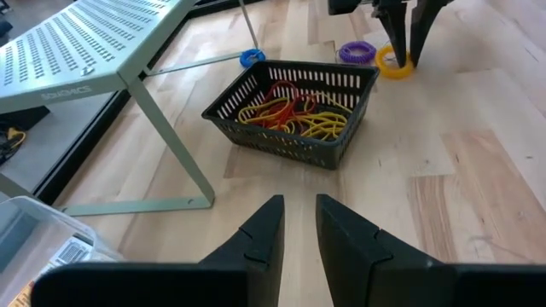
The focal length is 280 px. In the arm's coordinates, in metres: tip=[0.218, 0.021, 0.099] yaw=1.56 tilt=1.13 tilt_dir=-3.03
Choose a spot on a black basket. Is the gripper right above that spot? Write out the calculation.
Black basket: pixel (293, 111)
Where the gripper would land: (333, 296)
Error right in the image ≈ -0.016 m
Error up in the image ≈ 0.202 m
Image right, in the arm's axes = (cos(yaw), sin(yaw)) = (cos(1.56), sin(1.56)) = (0.011, 1.000)
Image up, in the arm's axes = (-sin(yaw), cos(yaw)) = (-1.000, 0.011)
Move = error right × image right + error up × image up = -0.016 × (0.011, 1.000) + 0.202 × (-1.000, 0.011) = (-0.202, -0.014) m
New position = tip + move = (0.218, 0.021) + (-0.202, -0.014) = (0.016, 0.007) m
Length of the move = √((-0.202)² + (-0.014)²) = 0.202 m
Lined up (within 0.02 m)? 0.202 ≥ 0.02, so no
